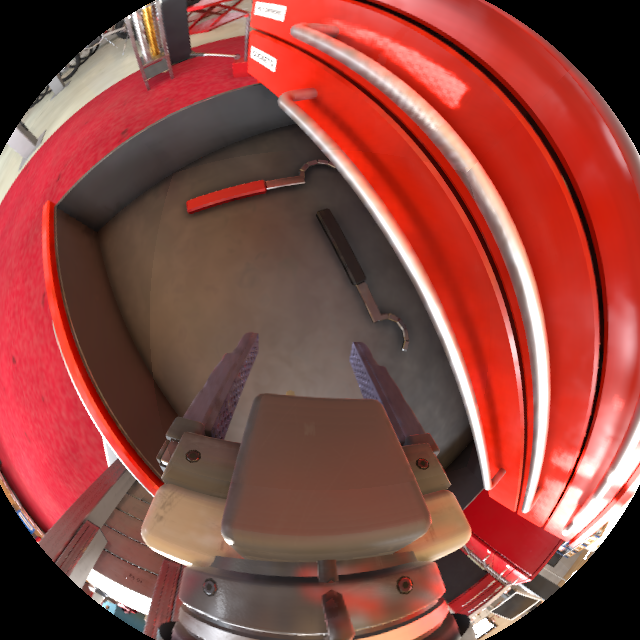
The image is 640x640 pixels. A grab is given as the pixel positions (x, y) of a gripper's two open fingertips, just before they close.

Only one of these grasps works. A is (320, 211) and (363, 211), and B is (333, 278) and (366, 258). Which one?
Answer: B

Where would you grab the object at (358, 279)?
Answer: [[348, 293], [370, 277]]

